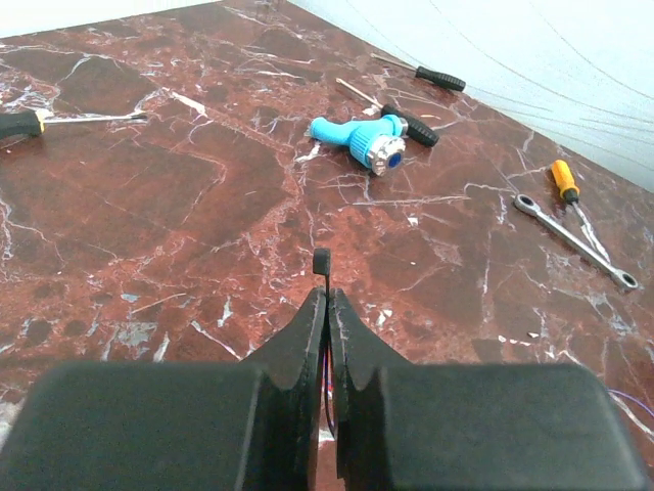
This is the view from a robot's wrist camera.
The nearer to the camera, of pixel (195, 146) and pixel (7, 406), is pixel (7, 406).
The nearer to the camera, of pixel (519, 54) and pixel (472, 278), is pixel (472, 278).
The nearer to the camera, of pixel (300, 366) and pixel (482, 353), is pixel (300, 366).
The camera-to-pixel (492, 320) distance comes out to 29.4 cm.
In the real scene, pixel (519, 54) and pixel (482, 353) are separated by 51.3 cm, point to point.
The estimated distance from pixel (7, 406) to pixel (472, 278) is 29.6 cm.
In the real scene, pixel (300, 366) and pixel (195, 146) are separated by 28.6 cm, point to point.
